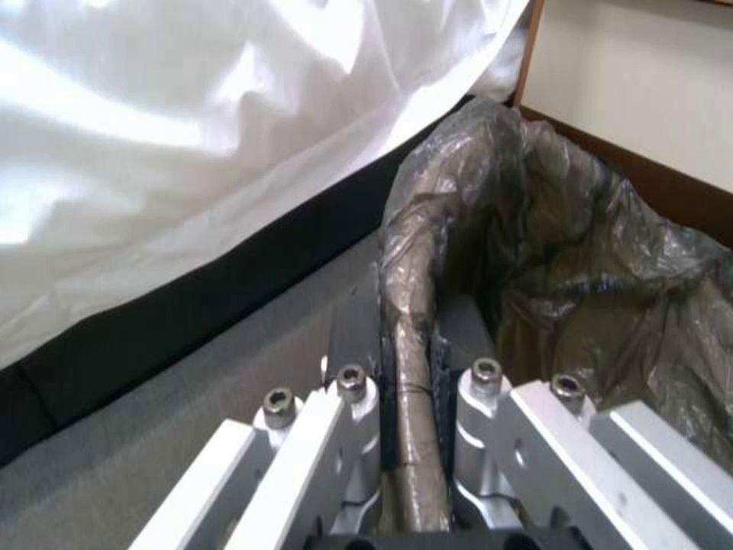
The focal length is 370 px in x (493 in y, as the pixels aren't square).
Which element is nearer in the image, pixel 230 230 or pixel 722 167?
pixel 230 230

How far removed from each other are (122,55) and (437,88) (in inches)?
9.89

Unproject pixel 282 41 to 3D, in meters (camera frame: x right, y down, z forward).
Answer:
(-0.052, -0.112, 0.233)

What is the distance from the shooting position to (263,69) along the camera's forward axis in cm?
22.7

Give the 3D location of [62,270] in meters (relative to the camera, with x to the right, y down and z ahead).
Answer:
(-0.147, -0.002, 0.177)

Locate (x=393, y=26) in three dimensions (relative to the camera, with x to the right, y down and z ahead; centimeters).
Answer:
(2.2, -14.6, 28.6)

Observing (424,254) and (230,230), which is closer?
(424,254)

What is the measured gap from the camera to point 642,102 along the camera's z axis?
1.588 feet

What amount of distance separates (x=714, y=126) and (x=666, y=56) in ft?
0.279

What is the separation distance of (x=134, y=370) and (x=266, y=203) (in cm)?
15.3

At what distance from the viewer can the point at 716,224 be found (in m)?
0.476

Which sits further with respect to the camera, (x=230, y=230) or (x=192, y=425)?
(x=192, y=425)

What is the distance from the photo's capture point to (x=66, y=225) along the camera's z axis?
6.71 inches

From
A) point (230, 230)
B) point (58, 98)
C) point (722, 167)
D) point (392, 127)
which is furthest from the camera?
point (722, 167)

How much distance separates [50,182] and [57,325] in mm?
67

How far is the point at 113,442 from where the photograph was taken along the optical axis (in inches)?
12.04

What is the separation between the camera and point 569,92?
54.4 cm

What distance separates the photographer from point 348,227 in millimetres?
400

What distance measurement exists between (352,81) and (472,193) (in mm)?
167

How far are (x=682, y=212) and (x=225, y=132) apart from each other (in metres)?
0.577

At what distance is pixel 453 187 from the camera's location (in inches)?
5.45

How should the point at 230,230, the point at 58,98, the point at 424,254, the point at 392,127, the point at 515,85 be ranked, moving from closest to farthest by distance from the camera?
the point at 424,254 < the point at 58,98 < the point at 230,230 < the point at 392,127 < the point at 515,85

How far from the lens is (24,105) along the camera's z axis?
0.152m
